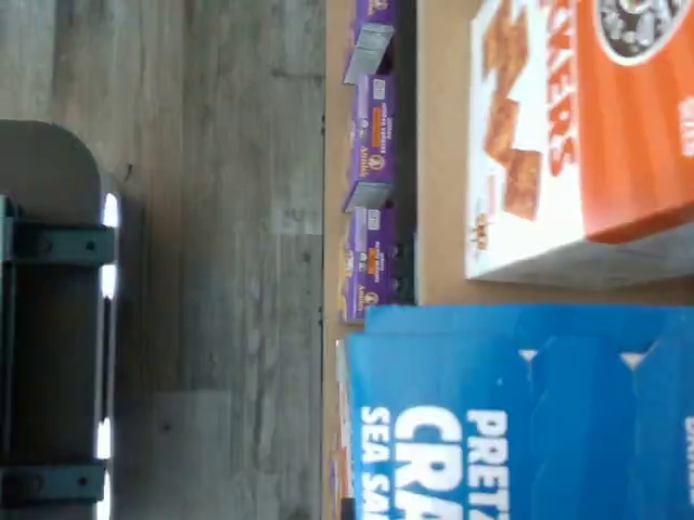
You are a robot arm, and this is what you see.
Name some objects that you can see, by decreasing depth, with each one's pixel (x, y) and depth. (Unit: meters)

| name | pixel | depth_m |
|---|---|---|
| small purple box | [372, 27] | 0.841 |
| small purple box | [370, 171] | 0.797 |
| small purple box | [369, 246] | 0.789 |
| orange and white cracker box | [581, 147] | 0.209 |

